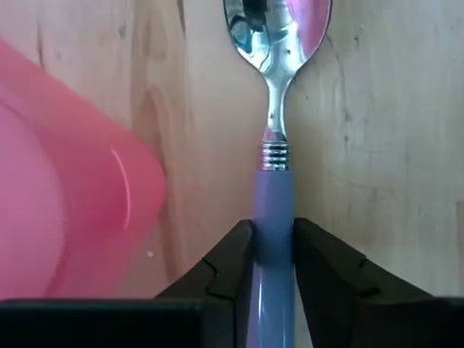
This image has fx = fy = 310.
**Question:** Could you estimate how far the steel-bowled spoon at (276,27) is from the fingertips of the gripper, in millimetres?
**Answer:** 66 mm.

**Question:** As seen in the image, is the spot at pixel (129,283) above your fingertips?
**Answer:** No.

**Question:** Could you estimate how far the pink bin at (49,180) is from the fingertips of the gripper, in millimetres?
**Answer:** 79 mm.

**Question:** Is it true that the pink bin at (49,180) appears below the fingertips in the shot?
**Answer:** No.

